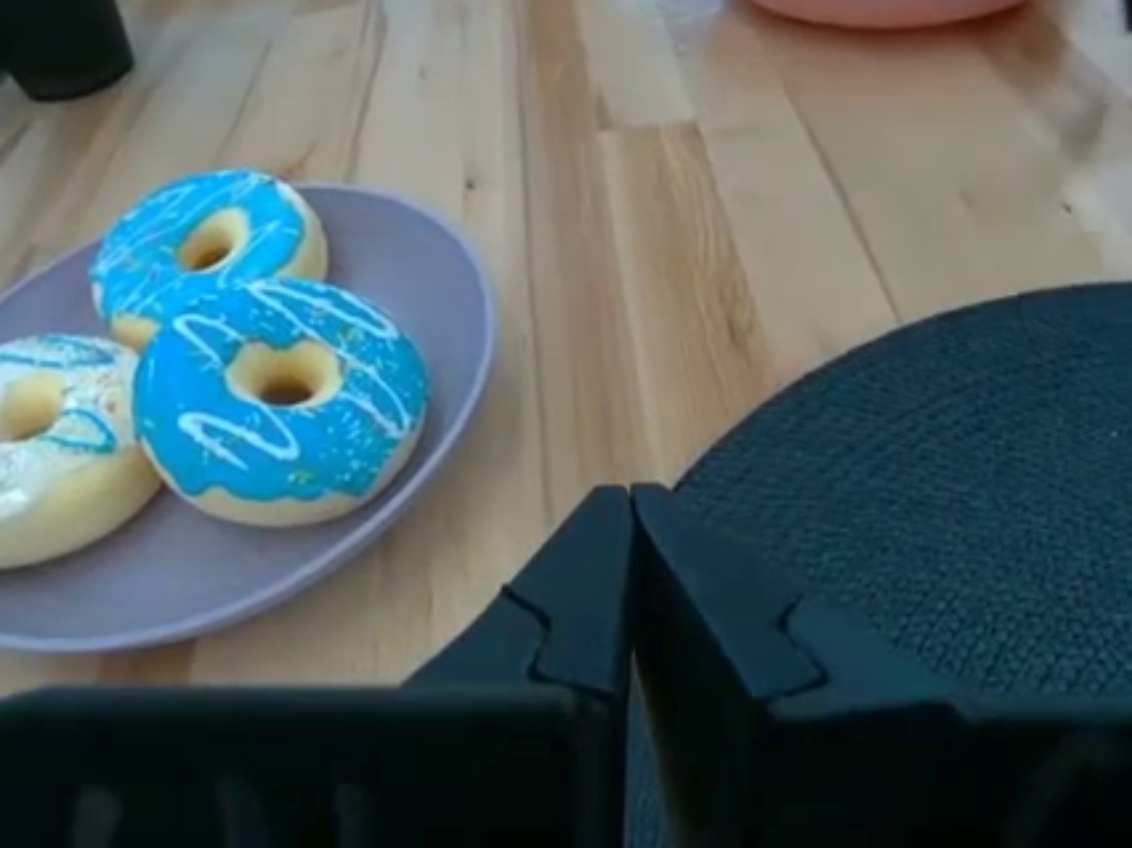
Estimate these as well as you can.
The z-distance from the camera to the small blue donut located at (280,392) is 259 millimeters.
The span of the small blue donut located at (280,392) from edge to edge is 80 millimeters.
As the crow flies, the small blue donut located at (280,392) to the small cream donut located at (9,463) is 75 millimeters.
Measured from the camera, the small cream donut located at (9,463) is 236 millimeters away.
